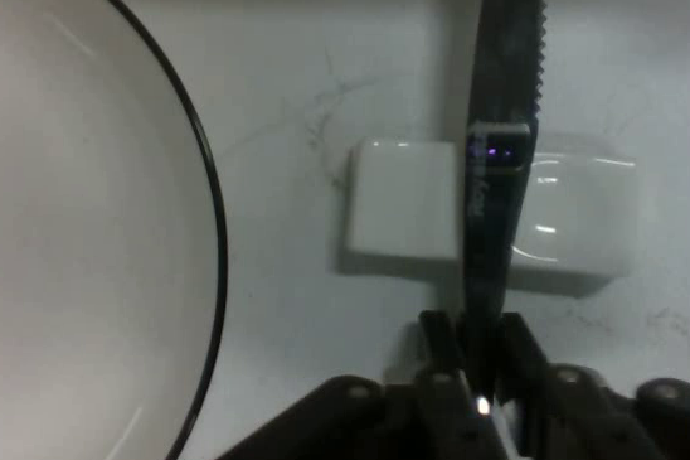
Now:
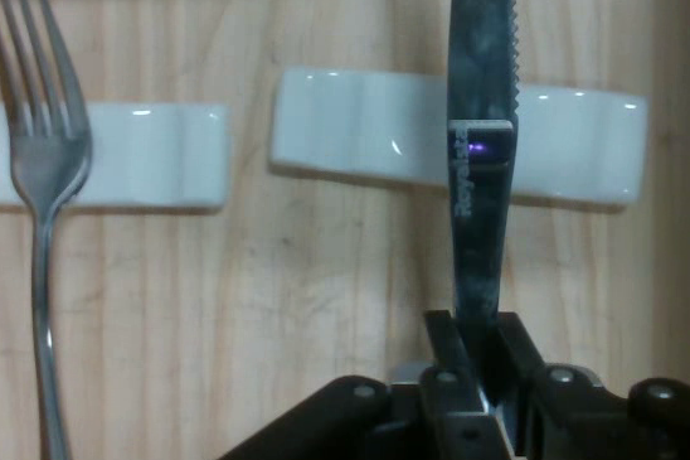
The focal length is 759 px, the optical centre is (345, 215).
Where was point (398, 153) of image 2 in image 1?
out of view
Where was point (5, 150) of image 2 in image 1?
out of view
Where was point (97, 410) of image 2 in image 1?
out of view
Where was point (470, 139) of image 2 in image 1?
moved
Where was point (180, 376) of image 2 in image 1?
out of view
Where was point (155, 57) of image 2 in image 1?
out of view
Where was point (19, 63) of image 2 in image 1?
out of view
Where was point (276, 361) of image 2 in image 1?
out of view
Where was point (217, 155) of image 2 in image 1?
out of view
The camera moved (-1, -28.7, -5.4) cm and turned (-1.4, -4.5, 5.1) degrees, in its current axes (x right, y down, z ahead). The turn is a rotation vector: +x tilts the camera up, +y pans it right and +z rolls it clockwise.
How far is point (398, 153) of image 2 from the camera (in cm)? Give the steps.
Match in image 1: out of view, so can't triangulate
Depth ≈ 25.5 cm
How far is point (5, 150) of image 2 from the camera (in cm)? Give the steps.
Match in image 1: out of view, so can't triangulate
Depth ≈ 26.9 cm
